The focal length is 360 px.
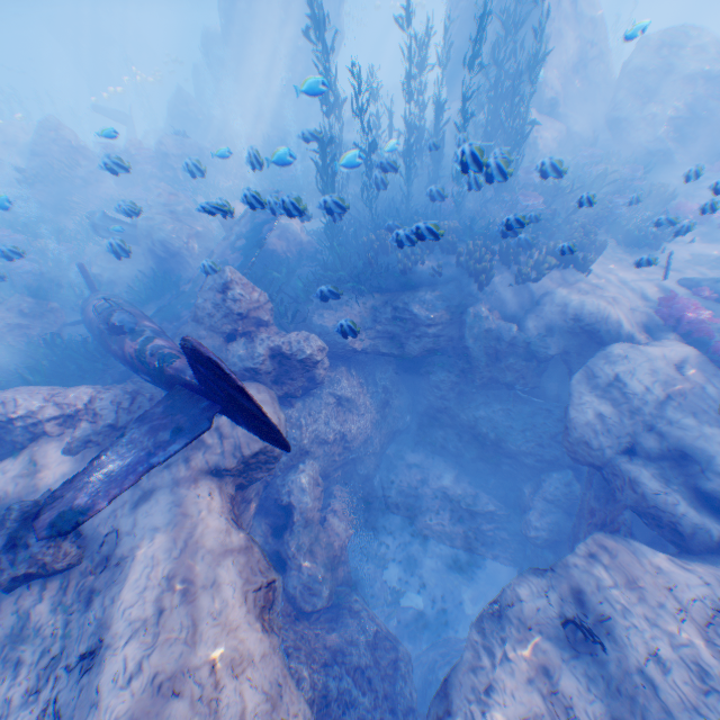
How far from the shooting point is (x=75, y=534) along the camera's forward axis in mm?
5320

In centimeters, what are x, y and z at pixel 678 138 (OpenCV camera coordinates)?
(1489, -1032, 1681)

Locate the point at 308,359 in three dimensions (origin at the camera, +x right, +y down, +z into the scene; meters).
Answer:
(-1.18, -0.01, 8.30)

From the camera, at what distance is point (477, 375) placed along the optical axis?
1095cm

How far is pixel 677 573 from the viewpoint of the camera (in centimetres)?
575

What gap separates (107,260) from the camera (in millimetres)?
14406

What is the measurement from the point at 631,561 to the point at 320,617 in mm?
6456

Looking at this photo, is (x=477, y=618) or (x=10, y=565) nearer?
(x=10, y=565)

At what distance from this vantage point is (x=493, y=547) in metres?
11.9

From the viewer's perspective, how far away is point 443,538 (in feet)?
40.0

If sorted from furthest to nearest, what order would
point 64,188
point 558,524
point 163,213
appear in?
point 64,188 > point 163,213 > point 558,524

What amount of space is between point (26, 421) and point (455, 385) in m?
10.7

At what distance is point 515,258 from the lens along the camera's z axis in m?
11.0

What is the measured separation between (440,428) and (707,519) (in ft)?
23.7

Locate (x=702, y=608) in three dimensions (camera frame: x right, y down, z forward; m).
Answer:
(5.15, 3.73, 5.41)

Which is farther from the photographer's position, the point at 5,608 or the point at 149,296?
the point at 149,296

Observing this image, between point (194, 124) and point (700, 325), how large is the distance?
35802mm

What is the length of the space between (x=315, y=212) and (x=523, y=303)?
12.0 m

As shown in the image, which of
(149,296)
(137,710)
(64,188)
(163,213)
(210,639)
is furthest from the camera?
(64,188)

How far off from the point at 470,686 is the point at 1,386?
38.6ft

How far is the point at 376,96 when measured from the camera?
16438 millimetres

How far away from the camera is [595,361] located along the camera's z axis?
28.5ft

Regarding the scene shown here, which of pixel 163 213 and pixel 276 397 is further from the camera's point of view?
pixel 163 213
